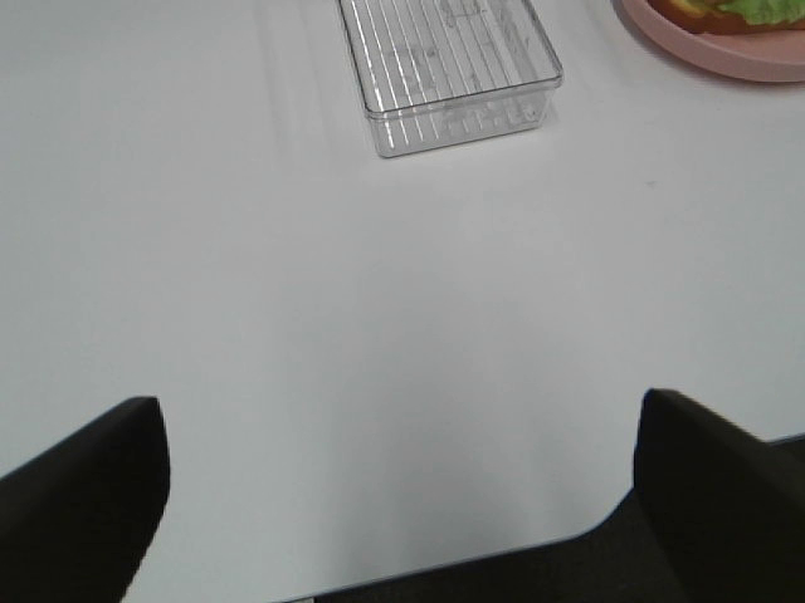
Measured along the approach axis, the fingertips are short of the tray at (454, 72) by 40.0 cm.
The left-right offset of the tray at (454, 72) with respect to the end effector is 4.8 cm right.
